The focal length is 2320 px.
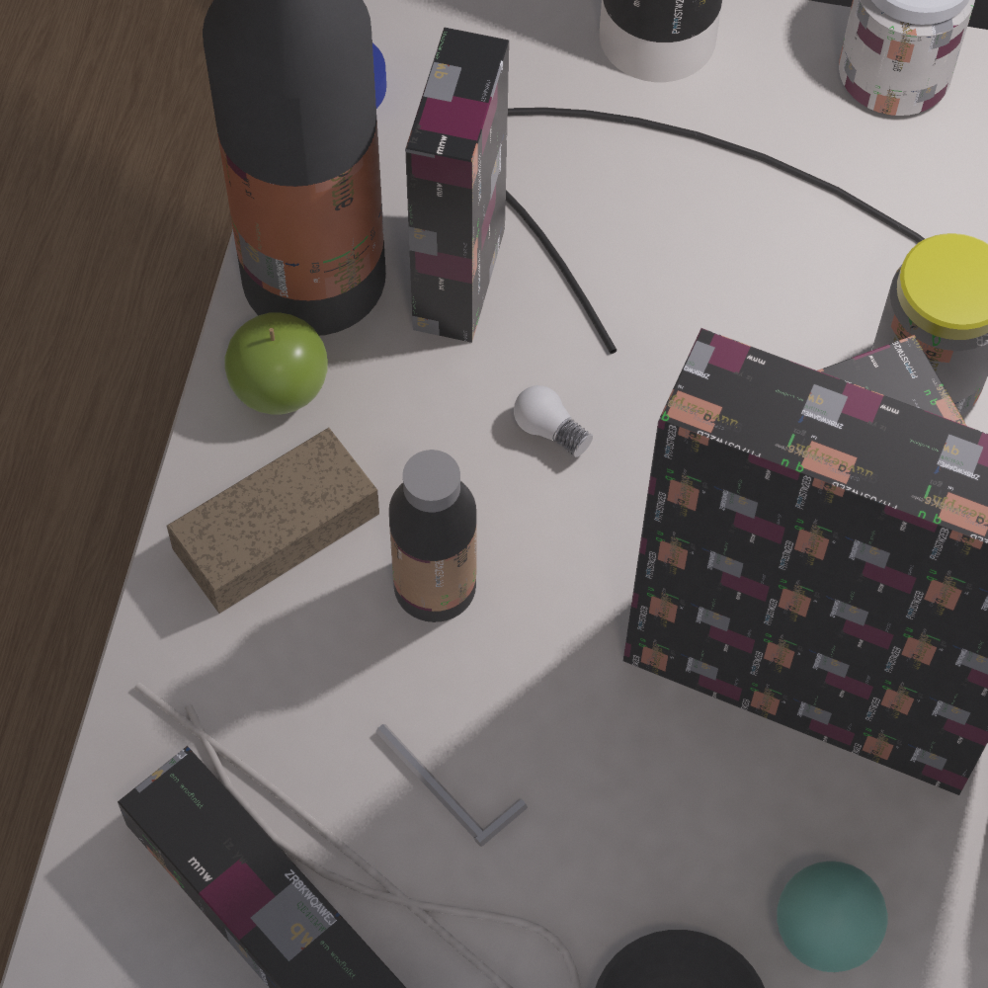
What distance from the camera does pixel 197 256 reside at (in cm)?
230.6

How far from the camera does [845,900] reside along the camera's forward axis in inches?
46.27

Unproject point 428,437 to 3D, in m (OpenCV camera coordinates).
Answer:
(-0.039, -0.033, 1.362)

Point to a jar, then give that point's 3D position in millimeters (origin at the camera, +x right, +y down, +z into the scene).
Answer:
(944, 311), at (248, -100, 1278)

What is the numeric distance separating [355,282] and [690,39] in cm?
27.5

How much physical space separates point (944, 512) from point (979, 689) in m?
0.148

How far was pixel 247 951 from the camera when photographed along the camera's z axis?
3.890 ft

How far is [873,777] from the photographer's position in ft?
4.155

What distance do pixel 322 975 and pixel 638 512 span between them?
333 mm

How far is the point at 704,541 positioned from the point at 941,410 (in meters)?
0.156

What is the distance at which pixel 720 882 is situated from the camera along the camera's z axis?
123.8 centimetres

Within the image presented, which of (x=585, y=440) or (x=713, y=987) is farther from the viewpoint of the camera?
(x=585, y=440)

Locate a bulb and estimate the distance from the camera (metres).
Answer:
(549,419), 1.341 metres

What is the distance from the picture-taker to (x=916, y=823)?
1254 millimetres

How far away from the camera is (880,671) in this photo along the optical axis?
1.174m

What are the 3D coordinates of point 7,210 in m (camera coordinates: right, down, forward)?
(-0.488, -0.284, 2.329)

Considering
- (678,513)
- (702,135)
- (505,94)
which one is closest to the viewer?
(678,513)

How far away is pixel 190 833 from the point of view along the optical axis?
1.208 m

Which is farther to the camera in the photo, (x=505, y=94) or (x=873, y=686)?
(x=505, y=94)
